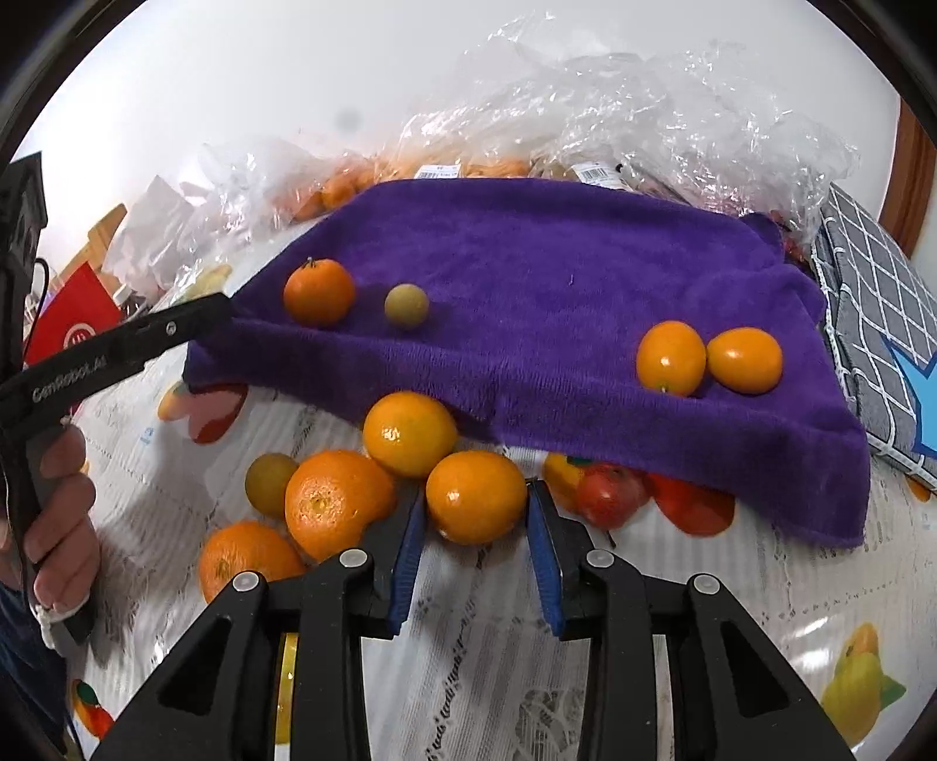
farther one between the small orange at (476,496) and the small yellow-green fruit at (406,305) = the small yellow-green fruit
the small orange at (476,496) real width = 3 cm
distance between the tangerine at (320,291) and the red fruit at (607,495) = 17 cm
camera range to the purple towel at (527,258) = 23 cm
